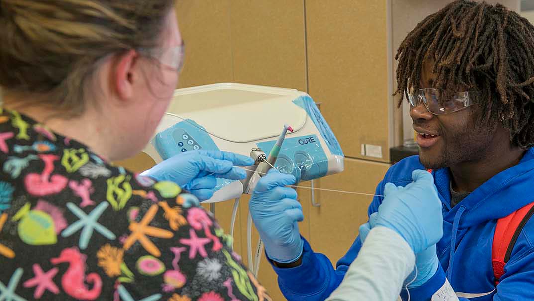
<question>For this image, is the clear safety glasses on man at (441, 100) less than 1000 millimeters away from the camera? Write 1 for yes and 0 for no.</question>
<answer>0</answer>
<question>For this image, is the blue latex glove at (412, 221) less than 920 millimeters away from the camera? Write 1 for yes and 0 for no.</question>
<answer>0</answer>
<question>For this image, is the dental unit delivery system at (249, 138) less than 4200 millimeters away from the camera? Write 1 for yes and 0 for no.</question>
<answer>1</answer>
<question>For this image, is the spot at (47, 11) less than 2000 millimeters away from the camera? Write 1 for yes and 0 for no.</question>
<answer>1</answer>
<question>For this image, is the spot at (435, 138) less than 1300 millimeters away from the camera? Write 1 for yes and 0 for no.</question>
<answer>0</answer>
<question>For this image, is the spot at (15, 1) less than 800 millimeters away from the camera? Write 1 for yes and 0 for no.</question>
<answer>0</answer>
